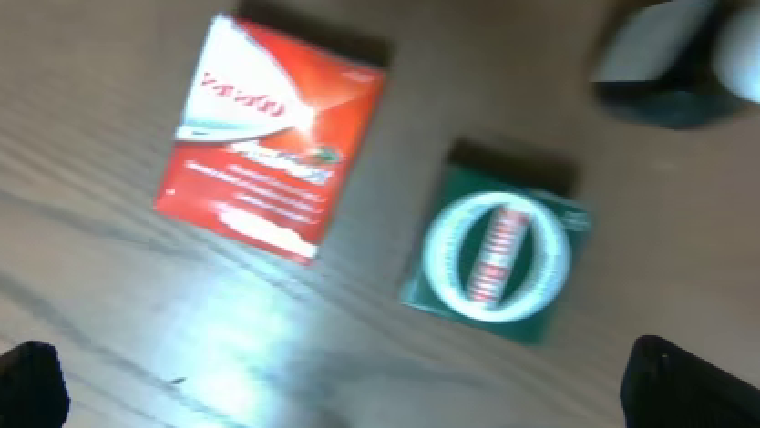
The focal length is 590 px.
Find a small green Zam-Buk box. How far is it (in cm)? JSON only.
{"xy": [509, 230], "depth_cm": 24.5}
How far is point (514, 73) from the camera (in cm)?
26.0
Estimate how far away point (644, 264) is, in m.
0.268
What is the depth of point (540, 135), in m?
0.263
